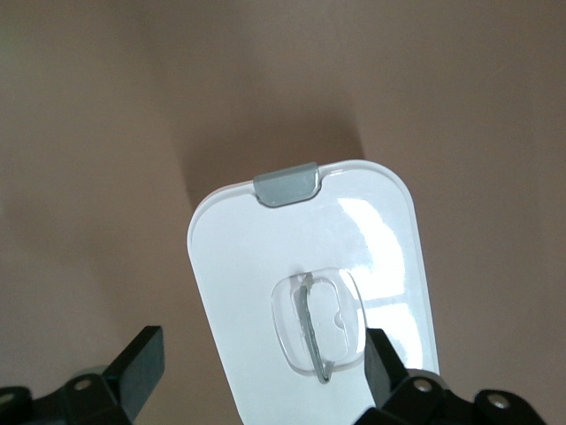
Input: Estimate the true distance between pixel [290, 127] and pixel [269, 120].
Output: Straight line: 3.1 centimetres.
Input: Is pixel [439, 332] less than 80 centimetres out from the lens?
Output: Yep.
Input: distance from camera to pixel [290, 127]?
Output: It's 47.7 centimetres away.
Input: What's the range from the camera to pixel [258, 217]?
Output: Depth: 34.6 centimetres.
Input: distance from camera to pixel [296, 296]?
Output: It's about 36.5 centimetres away.
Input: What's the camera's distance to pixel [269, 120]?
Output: Approximately 47.6 centimetres.
